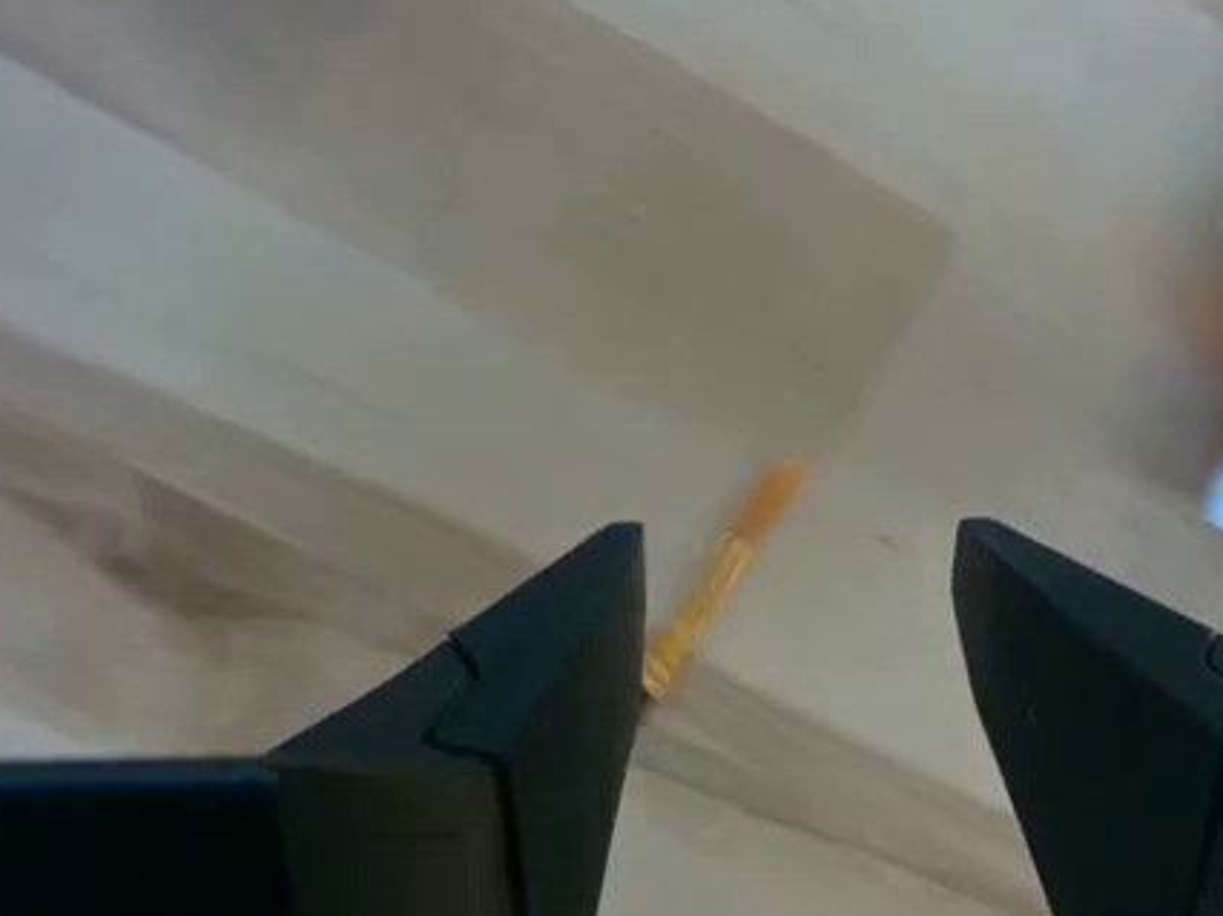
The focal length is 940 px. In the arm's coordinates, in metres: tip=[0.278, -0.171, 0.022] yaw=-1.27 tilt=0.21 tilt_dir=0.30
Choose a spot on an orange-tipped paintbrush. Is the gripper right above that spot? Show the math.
Orange-tipped paintbrush: pixel (704, 598)
Where the gripper would land: (804, 500)
Error right in the image ≈ -0.015 m
Error up in the image ≈ -0.015 m
Image right, in the arm's axes = (cos(yaw), sin(yaw)) = (cos(-1.27), sin(-1.27)) = (0.296, -0.955)
Image up, in the arm's axes = (-sin(yaw), cos(yaw)) = (0.955, 0.296)
Move = error right · image right + error up · image up = -0.015 · (0.296, -0.955) + (-0.015) · (0.955, 0.296) = (-0.019, 0.010) m
Goal = tip + move = (0.278, -0.171) + (-0.019, 0.010) = (0.259, -0.161) m
Length of the move = √((-0.019)² + 0.010²) = 0.021 m
Lined up (within 0.02 m)? 0.021 ≥ 0.02, so no
